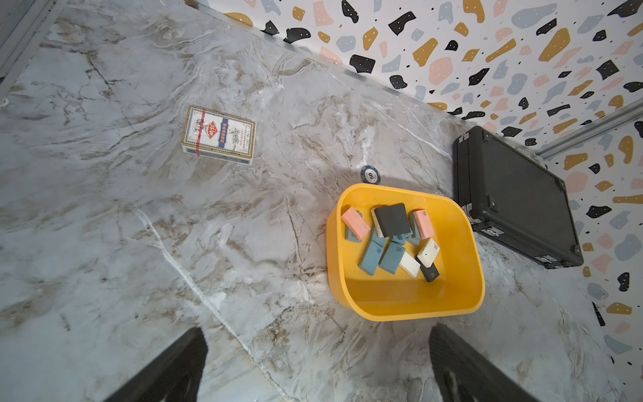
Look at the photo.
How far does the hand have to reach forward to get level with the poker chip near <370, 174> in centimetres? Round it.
Around 33 cm.
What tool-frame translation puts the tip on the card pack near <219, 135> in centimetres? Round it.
13 cm to the left, 3 cm up and 25 cm forward.
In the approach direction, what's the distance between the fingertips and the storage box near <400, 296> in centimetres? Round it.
Around 19 cm.
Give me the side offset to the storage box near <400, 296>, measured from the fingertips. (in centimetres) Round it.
13 cm to the right.
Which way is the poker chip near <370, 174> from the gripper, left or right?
Right.
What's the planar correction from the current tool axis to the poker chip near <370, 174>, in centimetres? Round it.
9 cm to the right and 4 cm down.
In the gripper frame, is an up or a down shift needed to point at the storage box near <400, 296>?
Down.
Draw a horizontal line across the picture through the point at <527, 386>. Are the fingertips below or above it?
Above.
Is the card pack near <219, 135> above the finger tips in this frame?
Yes.
